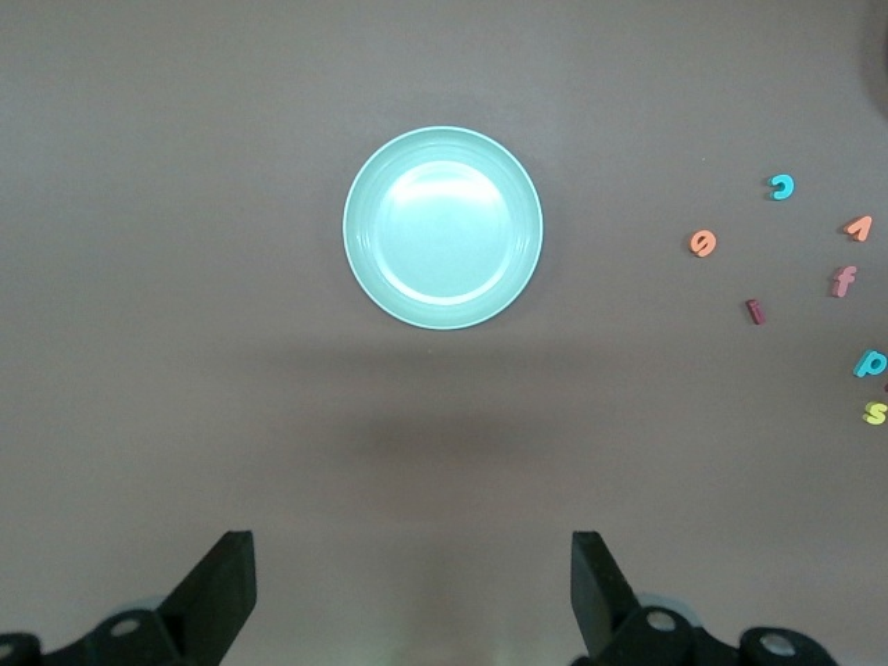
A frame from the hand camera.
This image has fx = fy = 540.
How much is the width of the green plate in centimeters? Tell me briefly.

Side to side, the width of the green plate is about 19.6 cm.

